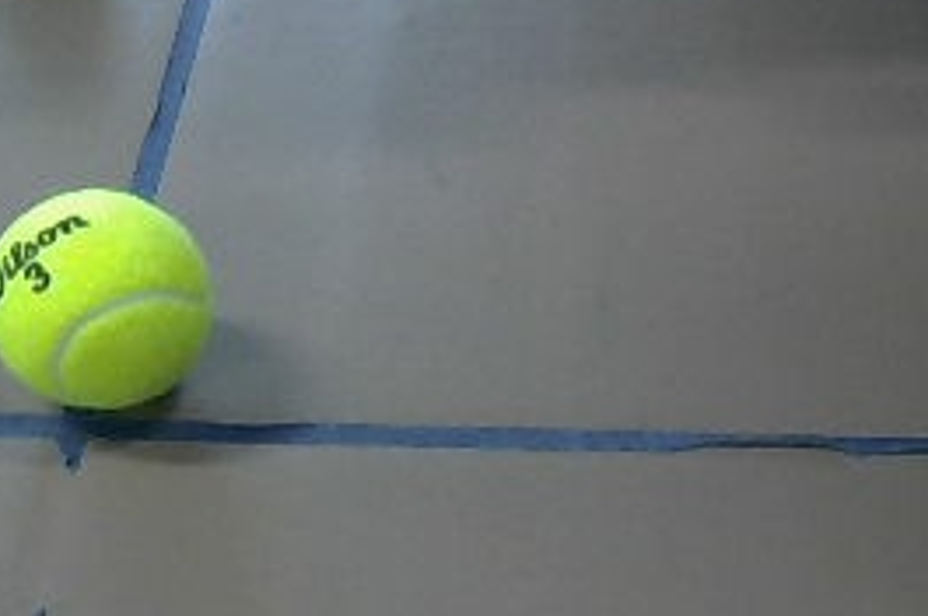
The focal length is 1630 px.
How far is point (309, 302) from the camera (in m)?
0.575
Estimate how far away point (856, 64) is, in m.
0.712
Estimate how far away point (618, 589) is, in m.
0.497
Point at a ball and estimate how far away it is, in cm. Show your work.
Position in the image: (92, 285)
Edge pixels: (96, 190), (96, 407)
Size in pixels = 407 - 190 = 217 px
Real size: about 6.7 cm
Depth = focal length * real size / size in pixels = 1630 * 6.7 / 217 = 50.3 cm
